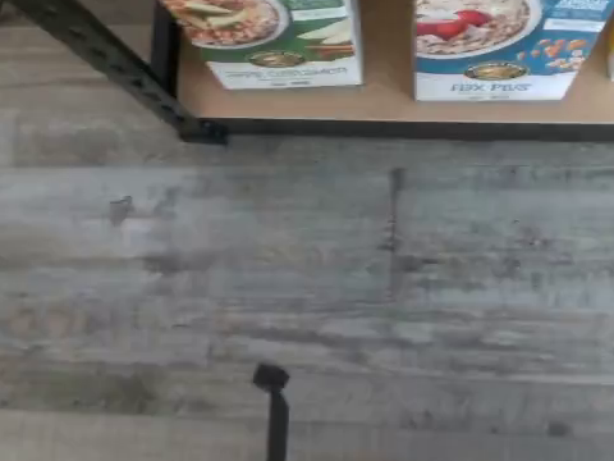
Measured from the camera, the spot at pixel 449,421 is 0.72 meters away.
The spot at pixel 297,363 lies at roughly 0.75 meters from the camera.
The camera's distance to the spot at pixel 314,196 comes out to 0.77 meters.
Comparing the spot at pixel 549,91 with the spot at pixel 578,33, the nearer to the camera is the spot at pixel 578,33.
In this image, the depth of the spot at pixel 128,336 is roughly 0.78 meters.
Along the camera's viewing axis, the spot at pixel 68,372 is 0.79 meters out.
